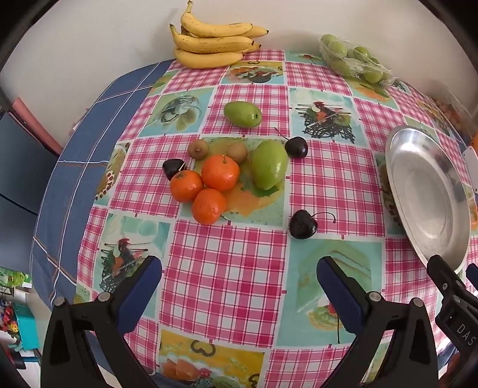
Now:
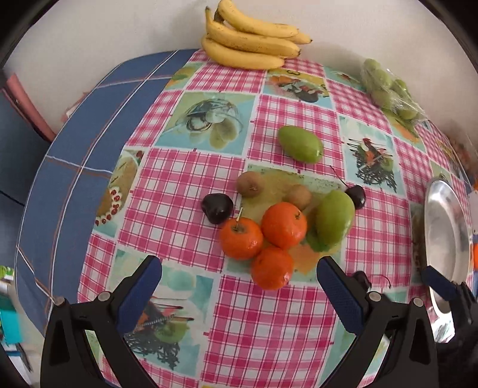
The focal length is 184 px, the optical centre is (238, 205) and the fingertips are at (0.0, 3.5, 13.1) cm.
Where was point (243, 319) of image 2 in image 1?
[192, 257]
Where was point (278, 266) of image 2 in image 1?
[205, 199]
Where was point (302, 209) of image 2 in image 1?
[241, 162]
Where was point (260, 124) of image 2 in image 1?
[215, 107]
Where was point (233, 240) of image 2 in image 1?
[176, 184]
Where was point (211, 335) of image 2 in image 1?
[167, 272]
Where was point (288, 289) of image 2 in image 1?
[230, 229]
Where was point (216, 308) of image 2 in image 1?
[171, 248]
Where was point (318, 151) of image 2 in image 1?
[253, 115]
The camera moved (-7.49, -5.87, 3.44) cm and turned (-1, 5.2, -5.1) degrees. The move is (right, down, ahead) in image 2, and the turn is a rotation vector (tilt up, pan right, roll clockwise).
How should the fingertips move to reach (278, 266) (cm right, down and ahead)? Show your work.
Same point in image 1: (205, 199)
Lens distortion: small
Corrected for the turn = (205, 199) rotated by (1, -5.2, 5.1) degrees = (188, 192)
Disparity in x = 188 − 278 = -90 px
Pixels from centre = 188 − 238 = -50 px
Depth = (focal length × move right − pixels from centre × move ahead) / disparity = (184 × (-7.49) − (-50) × 3.44) / (-90) = (-1378.16 − (-172)) / (-90) = -1206.16 / (-90) = 13.4 cm
Right of the camera ≈ 3.1 cm
Down from the camera ≈ 4.7 cm
From the fingertips = (right, down, depth) − fingertips = (3.1, 4.7, 13.4) − (0.0, 3.5, 13.1) = (3.1, 1.2, 0.3) cm
Would the fingertips close on that exact spot? maybe
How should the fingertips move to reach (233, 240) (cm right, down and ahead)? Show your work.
Same point in image 1: (176, 184)
Lens distortion: small
Corrected for the turn = (176, 184) rotated by (1, -5.2, 5.1) degrees = (159, 174)
Disparity in x = 159 − 233 = -74 px
Pixels from centre = 159 − 238 = -79 px
Depth = (focal length × move right − pixels from centre × move ahead) / disparity = (184 × (-7.49) − (-79) × 3.44) / (-74) = (-1378.16 − (-271.76)) / (-74) = -1106.4 / (-74) = 15.0 cm
Right of the camera = (x − centre x) × depth / focal length = (233 − 238) × 15.0 / 184 = -0.4 cm
Down from the camera = (y − centre y) × depth / focal length = (240 − 205) × 15.0 / 184 = 2.9 cm
From the fingertips = (right, down, depth) − fingertips = (-0.4, 2.9, 15.0) − (0.0, 3.5, 13.1) = (-0.4, -0.6, 1.9) cm
Would the fingertips close on that exact spot? no
